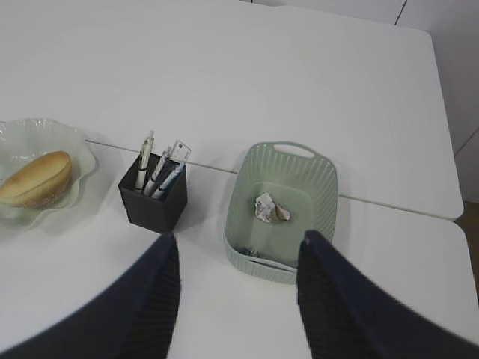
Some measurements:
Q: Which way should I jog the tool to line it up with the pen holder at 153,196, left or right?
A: left
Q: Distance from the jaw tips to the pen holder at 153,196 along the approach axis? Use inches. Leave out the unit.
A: 15.1
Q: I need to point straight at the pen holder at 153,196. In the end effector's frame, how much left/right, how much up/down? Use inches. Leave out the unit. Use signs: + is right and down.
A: -4.6, 7.7
